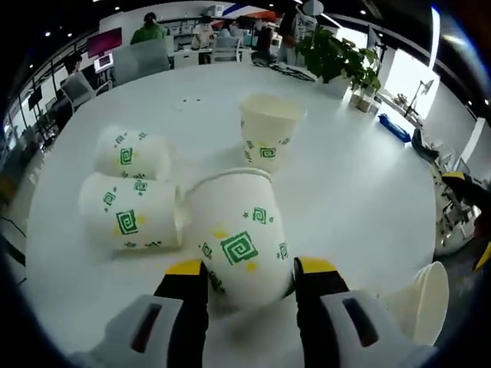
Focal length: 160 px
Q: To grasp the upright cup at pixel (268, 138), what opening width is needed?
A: 5.8cm.
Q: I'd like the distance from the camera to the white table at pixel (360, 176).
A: 22.6cm.
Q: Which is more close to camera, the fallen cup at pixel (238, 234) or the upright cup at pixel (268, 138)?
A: The fallen cup.
